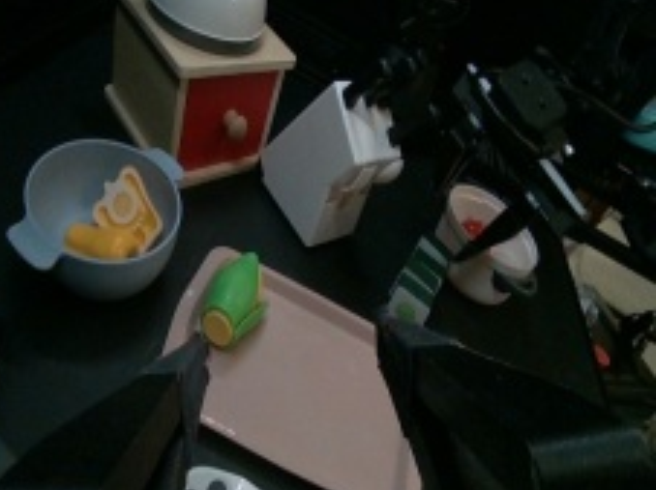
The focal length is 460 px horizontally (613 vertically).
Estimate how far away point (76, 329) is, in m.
0.388
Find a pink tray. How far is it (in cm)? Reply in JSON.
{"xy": [306, 392], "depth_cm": 42.1}
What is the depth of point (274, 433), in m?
0.386
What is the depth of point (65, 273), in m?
0.369
